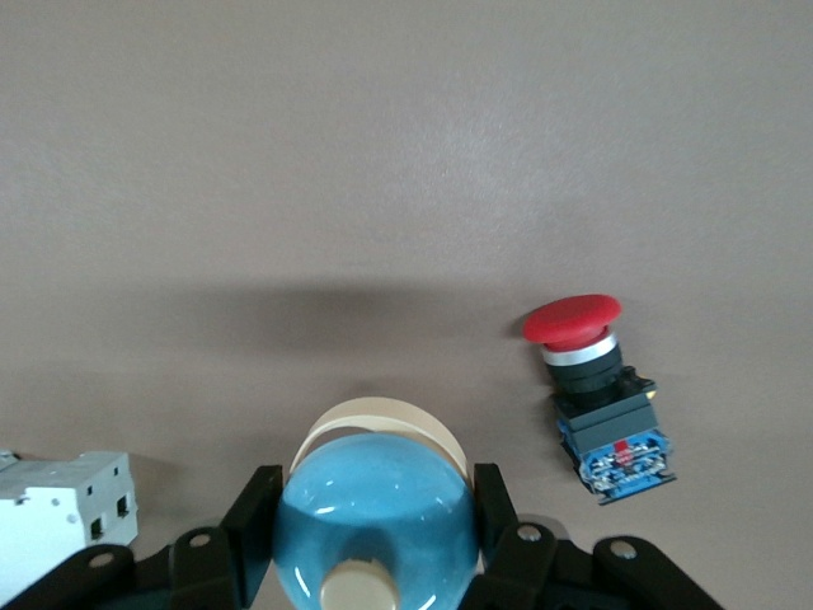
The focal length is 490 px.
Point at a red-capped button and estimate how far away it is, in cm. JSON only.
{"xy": [572, 323], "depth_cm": 18.1}
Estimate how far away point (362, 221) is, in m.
0.209
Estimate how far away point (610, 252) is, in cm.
20.8
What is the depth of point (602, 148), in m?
0.202
